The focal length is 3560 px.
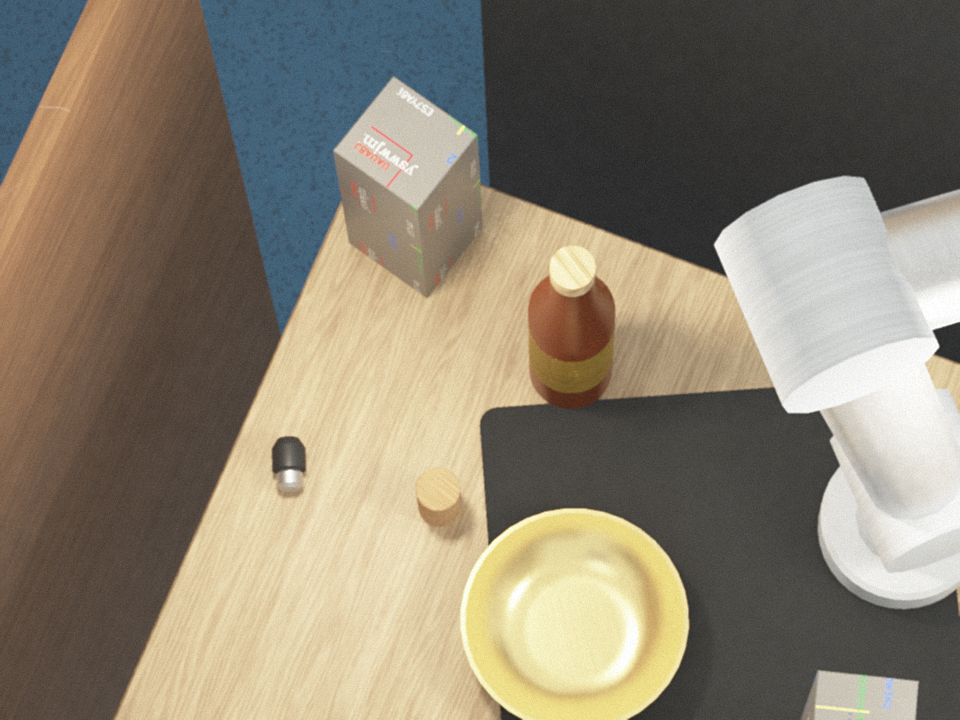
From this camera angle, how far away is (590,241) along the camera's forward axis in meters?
2.595

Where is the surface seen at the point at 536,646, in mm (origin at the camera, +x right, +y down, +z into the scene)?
(40, 201, 2502)

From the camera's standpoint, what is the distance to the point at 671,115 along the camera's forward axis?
9.863ft

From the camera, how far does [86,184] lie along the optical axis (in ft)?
7.870

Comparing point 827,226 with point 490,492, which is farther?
point 490,492

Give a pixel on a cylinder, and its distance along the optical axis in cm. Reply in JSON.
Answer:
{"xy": [439, 497], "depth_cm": 249.3}

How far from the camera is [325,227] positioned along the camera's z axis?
11.689 ft

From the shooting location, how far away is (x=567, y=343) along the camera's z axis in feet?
7.929

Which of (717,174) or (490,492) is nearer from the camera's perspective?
(490,492)

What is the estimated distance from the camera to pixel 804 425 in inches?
100.37

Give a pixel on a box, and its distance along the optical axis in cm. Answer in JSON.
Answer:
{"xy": [410, 186], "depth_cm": 240.4}

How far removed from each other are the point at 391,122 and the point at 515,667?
394 mm

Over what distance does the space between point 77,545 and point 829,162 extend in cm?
70.5

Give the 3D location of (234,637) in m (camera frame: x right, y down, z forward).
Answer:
(-0.173, 0.196, 2.514)

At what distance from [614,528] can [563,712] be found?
0.134 m

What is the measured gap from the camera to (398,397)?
2563 millimetres

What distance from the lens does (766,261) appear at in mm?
1856

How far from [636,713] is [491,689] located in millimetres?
101

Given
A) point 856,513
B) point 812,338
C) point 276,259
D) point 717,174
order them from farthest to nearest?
point 276,259
point 717,174
point 856,513
point 812,338
